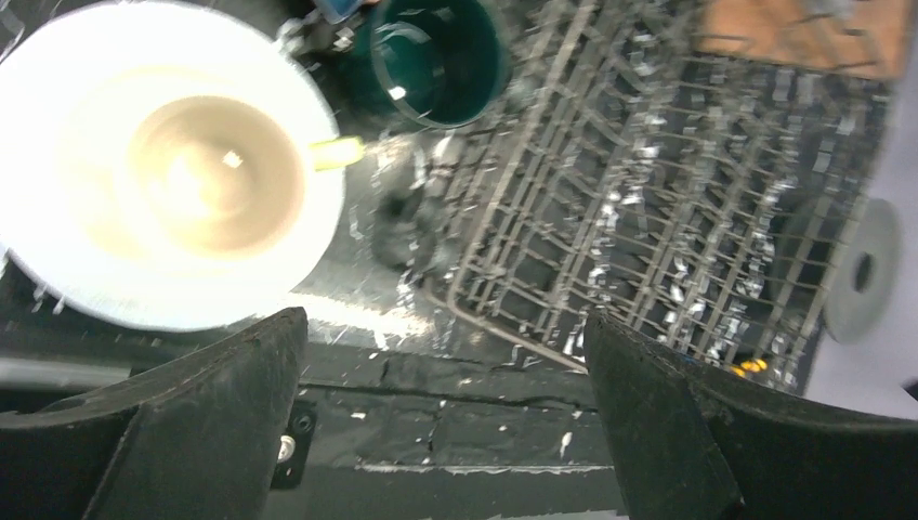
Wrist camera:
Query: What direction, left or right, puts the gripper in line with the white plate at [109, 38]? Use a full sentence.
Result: Relative to the gripper, the white plate is on the left.
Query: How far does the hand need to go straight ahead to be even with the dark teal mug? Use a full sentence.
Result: Counting only the direction the gripper points, the dark teal mug is ahead of the jaw tips by 252 mm.
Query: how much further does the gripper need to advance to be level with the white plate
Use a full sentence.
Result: In the gripper's forward direction, the gap from the tips to the white plate measures 163 mm.
